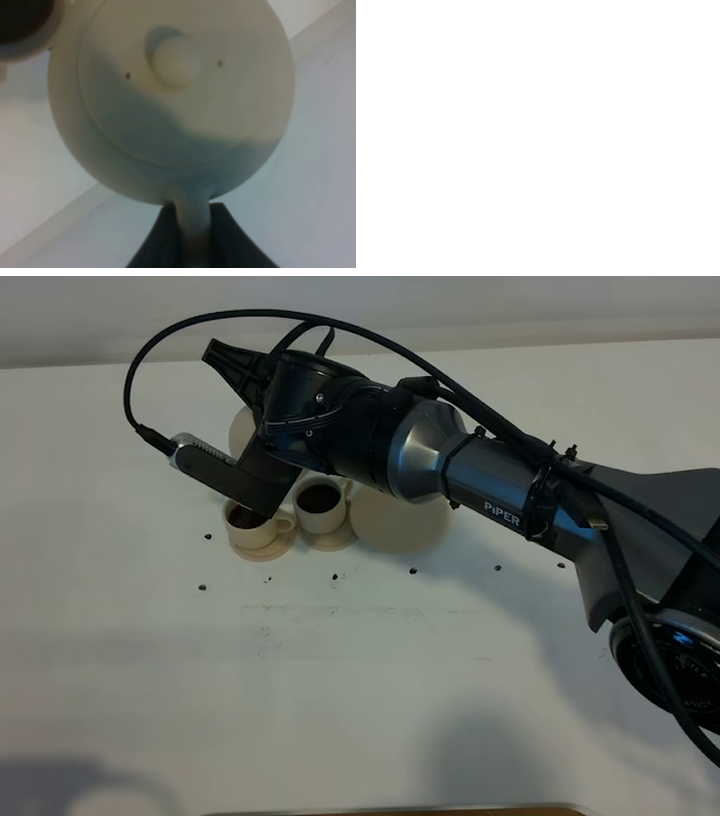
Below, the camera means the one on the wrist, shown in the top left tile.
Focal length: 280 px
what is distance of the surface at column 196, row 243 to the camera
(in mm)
Approximately 92 mm.
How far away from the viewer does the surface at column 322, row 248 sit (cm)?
Roughly 40 cm from the viewpoint.
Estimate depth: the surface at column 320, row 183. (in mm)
Approximately 400 mm.
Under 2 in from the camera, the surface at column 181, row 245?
no
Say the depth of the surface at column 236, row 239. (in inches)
It's roughly 3 in from the lens.
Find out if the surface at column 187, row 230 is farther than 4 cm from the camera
yes
